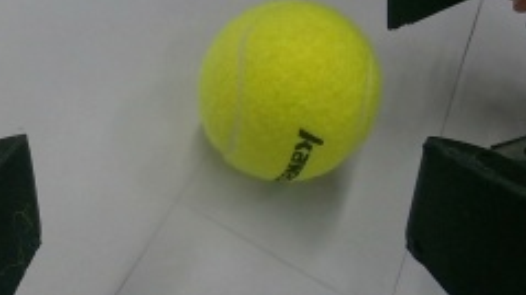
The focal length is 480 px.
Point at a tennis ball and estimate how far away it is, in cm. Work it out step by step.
Location: (289, 71)
Endpoints: (201, 90), (379, 90)
Span in the image = 379 - 201 = 178 px
Real span: about 6.1 cm
Distance = focal length * real span / span in the image = 480 * 6.1 / 178 = 16.4 cm
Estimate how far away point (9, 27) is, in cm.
21.4
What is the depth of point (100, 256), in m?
0.171
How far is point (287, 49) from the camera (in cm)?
15.1
